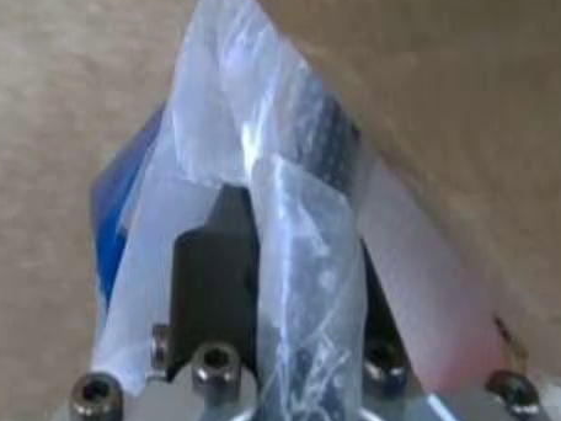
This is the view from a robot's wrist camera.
Is point (x=39, y=177) nearer to the camera than point (x=215, y=373), or the other way round?
Point (x=215, y=373).
Find the distance between point (x=213, y=270) and the camera. Write numbers in words.
Twelve centimetres.
Measure point (x=276, y=159) to point (x=213, y=270), straight line. Write numbers in words.
Two centimetres.
